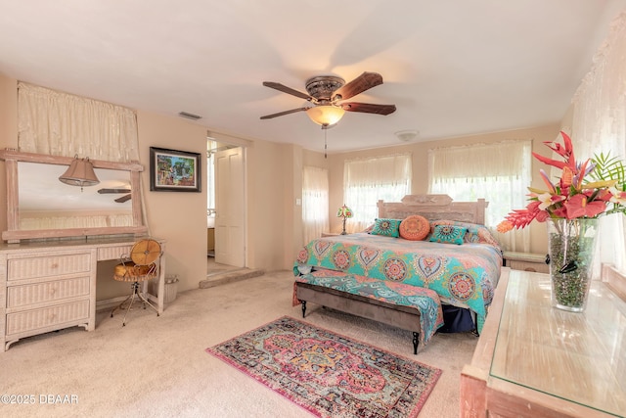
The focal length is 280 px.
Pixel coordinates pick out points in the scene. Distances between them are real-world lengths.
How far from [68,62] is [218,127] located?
2117 mm

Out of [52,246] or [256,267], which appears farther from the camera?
[256,267]

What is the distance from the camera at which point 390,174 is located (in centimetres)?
557

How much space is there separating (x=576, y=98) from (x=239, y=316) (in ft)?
14.1

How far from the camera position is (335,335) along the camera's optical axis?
8.98 ft

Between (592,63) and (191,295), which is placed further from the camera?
(191,295)

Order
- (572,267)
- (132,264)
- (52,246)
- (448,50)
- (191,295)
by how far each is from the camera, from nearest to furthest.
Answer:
(572,267) < (448,50) < (52,246) < (132,264) < (191,295)

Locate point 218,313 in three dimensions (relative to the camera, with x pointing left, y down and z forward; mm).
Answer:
(1107, 1228, 3309)

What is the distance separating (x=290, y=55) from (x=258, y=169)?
311 centimetres

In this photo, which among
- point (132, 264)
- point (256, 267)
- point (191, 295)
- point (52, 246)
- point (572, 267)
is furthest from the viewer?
point (256, 267)

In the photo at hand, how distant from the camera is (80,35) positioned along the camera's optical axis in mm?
2037

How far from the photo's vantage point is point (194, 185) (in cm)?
423

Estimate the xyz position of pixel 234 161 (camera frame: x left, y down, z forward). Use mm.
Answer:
(1524, -928, 5461)

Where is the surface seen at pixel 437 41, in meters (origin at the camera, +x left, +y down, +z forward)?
(-0.93, -1.24, 2.09)

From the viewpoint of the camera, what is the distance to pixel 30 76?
8.97 feet

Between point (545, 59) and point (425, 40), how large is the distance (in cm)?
112

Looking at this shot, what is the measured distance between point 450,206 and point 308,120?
2719 millimetres

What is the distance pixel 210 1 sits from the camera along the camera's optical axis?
169 cm

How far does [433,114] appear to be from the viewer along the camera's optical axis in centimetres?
370

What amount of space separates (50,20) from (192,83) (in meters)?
1.10

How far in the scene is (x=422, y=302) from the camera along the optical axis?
2.41 meters

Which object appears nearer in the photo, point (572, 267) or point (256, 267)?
point (572, 267)

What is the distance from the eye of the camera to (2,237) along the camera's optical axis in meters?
2.76
